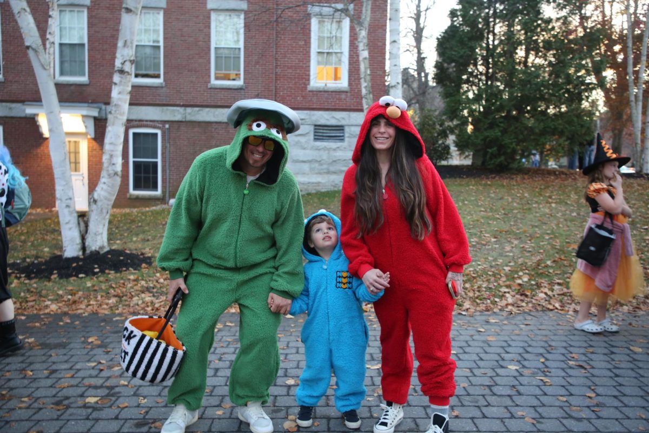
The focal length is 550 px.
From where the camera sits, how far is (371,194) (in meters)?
3.42

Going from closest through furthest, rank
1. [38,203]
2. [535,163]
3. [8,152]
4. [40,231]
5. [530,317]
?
[8,152], [530,317], [40,231], [38,203], [535,163]

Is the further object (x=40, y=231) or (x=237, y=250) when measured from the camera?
(x=40, y=231)

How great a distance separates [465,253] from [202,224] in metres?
1.69

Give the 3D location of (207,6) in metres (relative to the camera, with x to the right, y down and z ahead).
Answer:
(-3.62, -6.50, 16.92)

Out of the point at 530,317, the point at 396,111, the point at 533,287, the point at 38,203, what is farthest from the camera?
the point at 38,203

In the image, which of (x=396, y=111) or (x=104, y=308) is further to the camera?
(x=104, y=308)

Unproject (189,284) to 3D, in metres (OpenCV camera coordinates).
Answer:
(-0.87, 0.44, 3.54)

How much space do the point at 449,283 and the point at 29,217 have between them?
1494 centimetres

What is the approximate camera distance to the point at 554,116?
18.3 m

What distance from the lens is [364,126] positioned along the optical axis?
11.6ft

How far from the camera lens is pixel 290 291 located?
11.4 ft

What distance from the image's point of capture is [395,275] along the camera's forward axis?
135 inches

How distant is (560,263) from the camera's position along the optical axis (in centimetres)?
849

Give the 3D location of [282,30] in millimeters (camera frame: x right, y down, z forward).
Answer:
(-1313, -5819, 17125)

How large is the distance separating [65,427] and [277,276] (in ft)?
5.60

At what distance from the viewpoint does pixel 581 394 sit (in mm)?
4113

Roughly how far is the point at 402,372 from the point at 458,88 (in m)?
17.3

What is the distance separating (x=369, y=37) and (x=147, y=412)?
607 inches

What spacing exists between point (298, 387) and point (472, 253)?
5.96 metres

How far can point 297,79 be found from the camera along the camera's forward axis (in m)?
17.2

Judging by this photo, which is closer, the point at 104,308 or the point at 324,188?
the point at 104,308

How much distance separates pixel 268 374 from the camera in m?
3.54
